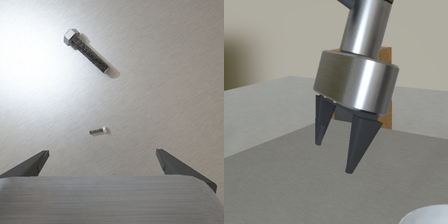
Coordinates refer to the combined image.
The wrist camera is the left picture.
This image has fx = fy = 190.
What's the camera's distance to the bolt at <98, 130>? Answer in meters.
0.381 meters
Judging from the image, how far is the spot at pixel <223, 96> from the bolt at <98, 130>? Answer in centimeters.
26.2 centimeters
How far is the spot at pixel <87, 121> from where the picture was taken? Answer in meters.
0.391 meters
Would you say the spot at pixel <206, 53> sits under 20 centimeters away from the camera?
No
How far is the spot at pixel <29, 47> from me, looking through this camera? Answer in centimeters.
39.6 centimeters
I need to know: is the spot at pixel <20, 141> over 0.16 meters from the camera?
Yes
